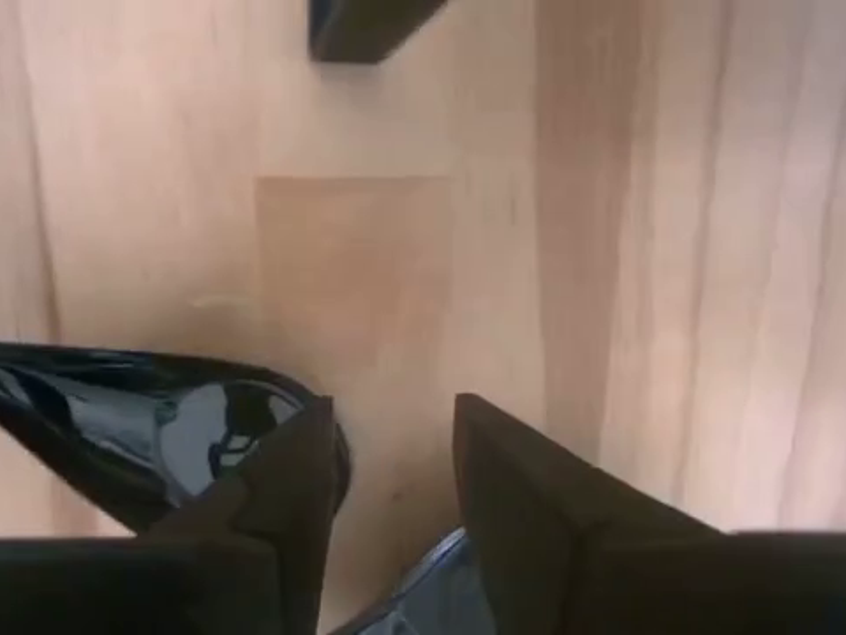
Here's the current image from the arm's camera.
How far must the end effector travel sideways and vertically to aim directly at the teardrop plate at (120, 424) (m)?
left: 0.057 metres, then down: 0.006 metres
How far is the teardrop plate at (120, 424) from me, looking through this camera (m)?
0.119 metres
